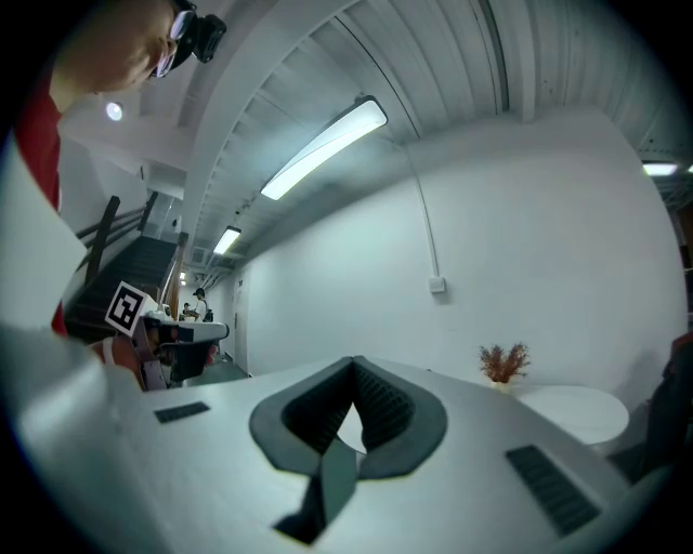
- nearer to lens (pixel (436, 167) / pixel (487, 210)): Pixel (487, 210)
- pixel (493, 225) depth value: 30 inches
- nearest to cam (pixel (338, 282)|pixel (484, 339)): Pixel (484, 339)
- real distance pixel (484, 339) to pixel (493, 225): 26 inches
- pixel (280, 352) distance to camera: 72 inches
